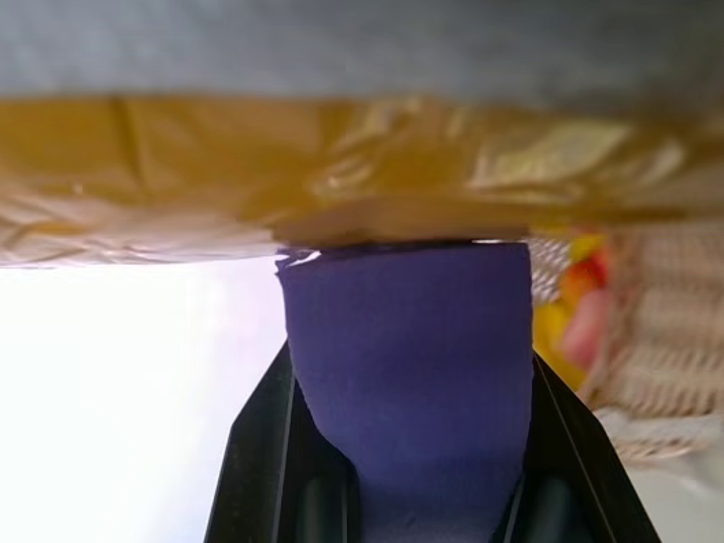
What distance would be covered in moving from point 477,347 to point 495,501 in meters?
0.021

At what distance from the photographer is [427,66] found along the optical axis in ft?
0.141

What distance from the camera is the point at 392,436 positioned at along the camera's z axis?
0.064 meters

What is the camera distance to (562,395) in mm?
70

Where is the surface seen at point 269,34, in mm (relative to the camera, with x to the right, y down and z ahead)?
(-7, -19, 42)

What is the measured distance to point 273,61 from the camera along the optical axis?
0.043 m

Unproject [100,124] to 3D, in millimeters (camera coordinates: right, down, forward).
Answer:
(-21, -12, 44)

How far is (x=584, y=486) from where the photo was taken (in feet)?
0.206

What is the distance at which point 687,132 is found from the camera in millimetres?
52

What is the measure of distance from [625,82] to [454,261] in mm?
24

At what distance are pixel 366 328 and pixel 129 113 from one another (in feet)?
0.106

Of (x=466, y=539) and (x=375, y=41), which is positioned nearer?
(x=375, y=41)

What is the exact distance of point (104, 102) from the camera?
0.042 metres

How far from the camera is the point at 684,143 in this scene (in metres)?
0.053

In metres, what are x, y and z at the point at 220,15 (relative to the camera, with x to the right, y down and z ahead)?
(-0.011, -0.020, 0.041)

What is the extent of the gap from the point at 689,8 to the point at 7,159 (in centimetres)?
5.7

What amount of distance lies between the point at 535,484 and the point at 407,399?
0.063 ft

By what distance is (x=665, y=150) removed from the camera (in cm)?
5.4

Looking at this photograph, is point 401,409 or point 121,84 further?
point 401,409

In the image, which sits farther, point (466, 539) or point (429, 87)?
point (466, 539)
